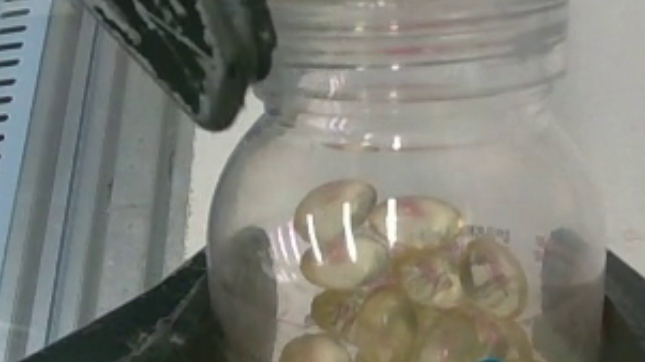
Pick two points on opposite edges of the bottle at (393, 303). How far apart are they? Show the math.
Actual size ≈ 4.7 cm
Edge pixels: (213, 303), (601, 303)
Apparent size = 601 - 213 = 388 px
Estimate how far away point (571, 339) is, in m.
0.098
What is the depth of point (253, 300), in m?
0.093
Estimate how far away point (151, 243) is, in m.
0.386
